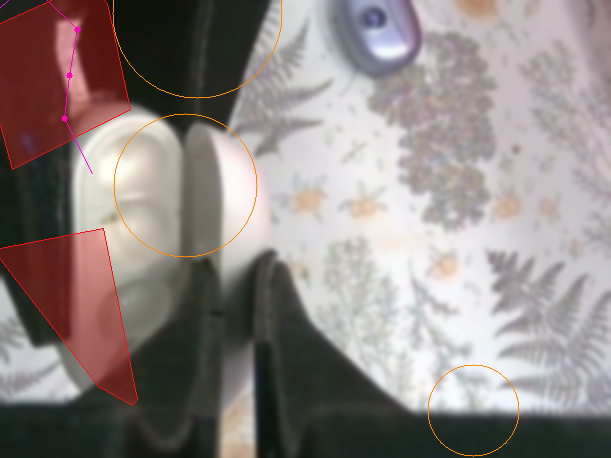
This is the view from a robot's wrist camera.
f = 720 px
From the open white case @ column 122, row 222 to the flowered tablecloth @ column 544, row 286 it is 14.6 inches.
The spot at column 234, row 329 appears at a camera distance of 4.2 inches.
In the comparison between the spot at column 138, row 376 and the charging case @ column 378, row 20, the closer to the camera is the spot at column 138, row 376.
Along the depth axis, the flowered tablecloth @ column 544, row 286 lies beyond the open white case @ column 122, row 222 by 12.6 inches.
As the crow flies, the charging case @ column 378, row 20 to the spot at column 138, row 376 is 14.8 inches.
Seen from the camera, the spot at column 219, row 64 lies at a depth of 5.7 inches.
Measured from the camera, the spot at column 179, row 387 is 3.3 inches away.
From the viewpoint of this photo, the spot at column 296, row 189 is 16.9 inches away.
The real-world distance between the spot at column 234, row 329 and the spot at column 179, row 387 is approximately 0.9 inches.
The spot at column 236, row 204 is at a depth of 5.4 inches.
